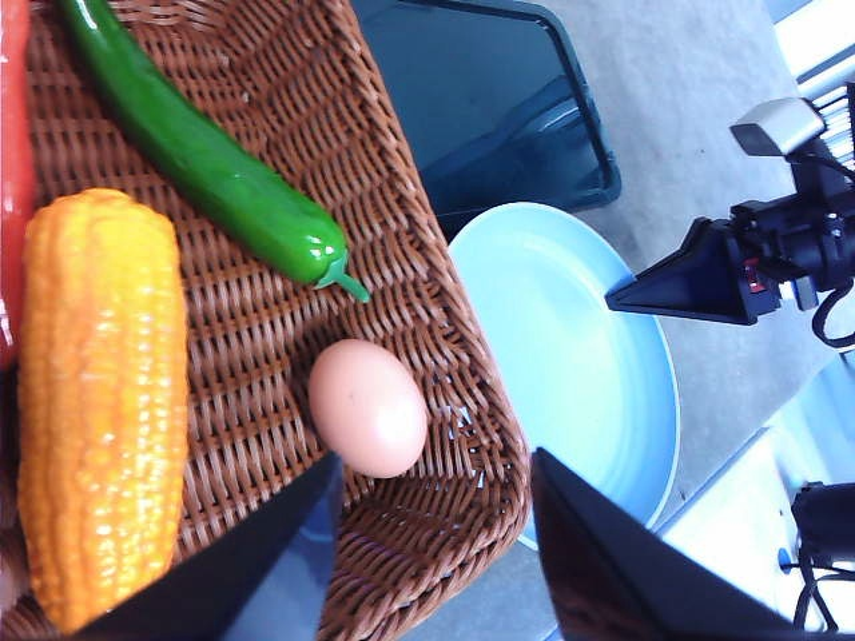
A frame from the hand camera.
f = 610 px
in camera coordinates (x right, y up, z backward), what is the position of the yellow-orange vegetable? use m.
(-0.099, -0.021, -0.177)
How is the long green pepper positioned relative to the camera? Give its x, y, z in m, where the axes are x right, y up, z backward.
(-0.085, 0.053, -0.239)
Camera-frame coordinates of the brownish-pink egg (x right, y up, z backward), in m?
(-0.029, -0.035, -0.233)
